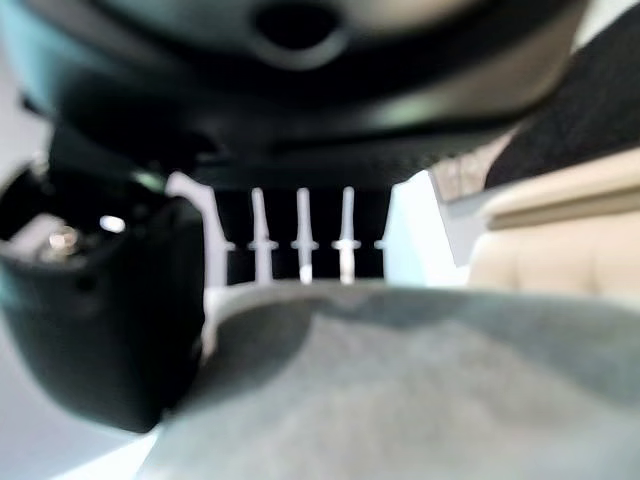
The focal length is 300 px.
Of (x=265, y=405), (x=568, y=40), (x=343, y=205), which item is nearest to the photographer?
(x=568, y=40)

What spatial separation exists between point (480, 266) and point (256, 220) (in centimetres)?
79.4

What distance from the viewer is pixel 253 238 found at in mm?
111

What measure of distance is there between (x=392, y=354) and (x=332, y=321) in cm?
1.9

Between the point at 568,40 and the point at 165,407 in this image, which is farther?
the point at 165,407

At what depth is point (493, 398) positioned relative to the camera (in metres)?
0.07

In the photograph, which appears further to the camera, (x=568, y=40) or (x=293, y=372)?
(x=293, y=372)

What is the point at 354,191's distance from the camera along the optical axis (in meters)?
0.10

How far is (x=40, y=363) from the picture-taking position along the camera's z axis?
0.197 ft

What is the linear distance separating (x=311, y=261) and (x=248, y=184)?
0.05 m

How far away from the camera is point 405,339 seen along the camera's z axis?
7.9 centimetres

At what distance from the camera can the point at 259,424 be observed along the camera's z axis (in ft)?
0.21

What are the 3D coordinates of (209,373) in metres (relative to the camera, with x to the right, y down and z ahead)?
(-0.028, 0.032, 0.077)

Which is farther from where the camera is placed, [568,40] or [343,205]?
[343,205]

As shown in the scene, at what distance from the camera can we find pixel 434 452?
5.7cm

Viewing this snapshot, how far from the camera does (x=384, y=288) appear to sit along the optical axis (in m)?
0.10

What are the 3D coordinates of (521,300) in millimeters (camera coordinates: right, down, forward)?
(60, 15, 90)

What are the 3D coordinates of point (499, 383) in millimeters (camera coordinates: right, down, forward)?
(40, 30, 67)

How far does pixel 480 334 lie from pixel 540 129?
1075 millimetres

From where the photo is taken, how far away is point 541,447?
57 mm

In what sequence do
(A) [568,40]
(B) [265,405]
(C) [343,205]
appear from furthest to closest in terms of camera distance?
(C) [343,205], (B) [265,405], (A) [568,40]

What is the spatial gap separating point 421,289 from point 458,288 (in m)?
0.01

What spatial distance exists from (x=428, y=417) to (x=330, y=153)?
5.9 cm
